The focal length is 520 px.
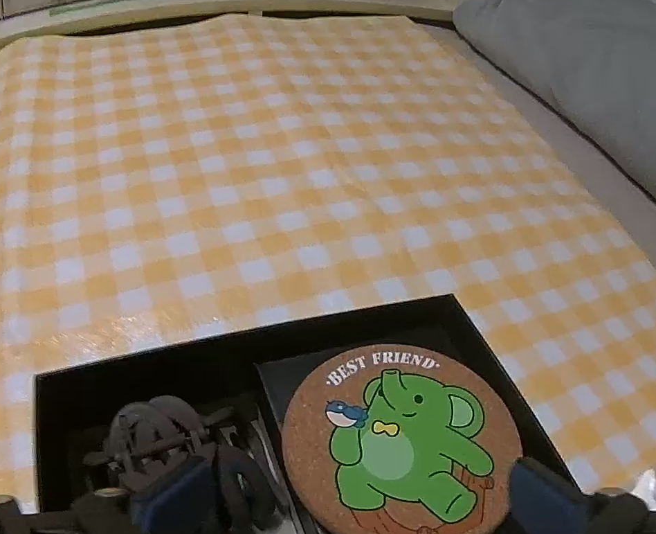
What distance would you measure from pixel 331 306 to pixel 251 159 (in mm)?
158

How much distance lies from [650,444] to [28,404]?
36.8cm

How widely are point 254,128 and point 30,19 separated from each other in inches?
15.45

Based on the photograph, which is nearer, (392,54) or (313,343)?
(313,343)

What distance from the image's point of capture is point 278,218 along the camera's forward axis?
36.4cm

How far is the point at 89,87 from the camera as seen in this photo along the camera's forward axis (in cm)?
45.5

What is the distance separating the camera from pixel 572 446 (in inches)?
10.13

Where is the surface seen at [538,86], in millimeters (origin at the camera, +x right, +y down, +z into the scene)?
(258, -237, 589)

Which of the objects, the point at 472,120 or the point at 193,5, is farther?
the point at 193,5

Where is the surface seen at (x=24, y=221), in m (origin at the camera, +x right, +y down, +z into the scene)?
(-0.219, -0.040, 0.328)

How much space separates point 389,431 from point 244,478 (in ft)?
0.207

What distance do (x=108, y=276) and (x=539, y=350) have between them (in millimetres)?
279

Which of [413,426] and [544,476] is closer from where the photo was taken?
[544,476]

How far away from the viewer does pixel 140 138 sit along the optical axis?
410mm

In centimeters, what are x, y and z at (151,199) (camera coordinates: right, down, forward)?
(-12.9, -5.2, 36.2)

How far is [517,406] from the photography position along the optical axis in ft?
0.665

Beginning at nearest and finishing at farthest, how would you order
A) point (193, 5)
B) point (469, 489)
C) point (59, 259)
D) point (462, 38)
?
point (469, 489) < point (59, 259) < point (193, 5) < point (462, 38)

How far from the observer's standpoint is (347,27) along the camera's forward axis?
62.6cm

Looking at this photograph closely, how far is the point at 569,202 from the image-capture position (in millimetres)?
441

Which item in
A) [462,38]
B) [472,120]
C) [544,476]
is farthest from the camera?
[462,38]

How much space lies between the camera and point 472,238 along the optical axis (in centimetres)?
37.8

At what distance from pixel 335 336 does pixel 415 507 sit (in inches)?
3.40

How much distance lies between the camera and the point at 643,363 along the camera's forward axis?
31.5cm
